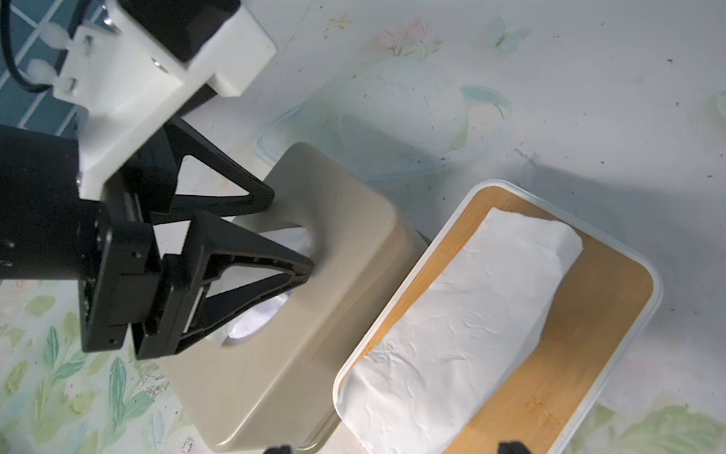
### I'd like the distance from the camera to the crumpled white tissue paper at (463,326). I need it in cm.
~17.8 cm

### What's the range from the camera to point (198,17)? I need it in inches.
~5.4 in

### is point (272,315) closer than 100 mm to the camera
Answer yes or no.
no

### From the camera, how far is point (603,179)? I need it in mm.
~286 mm

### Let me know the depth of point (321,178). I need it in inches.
~9.8 in

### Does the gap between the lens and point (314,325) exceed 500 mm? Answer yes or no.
no

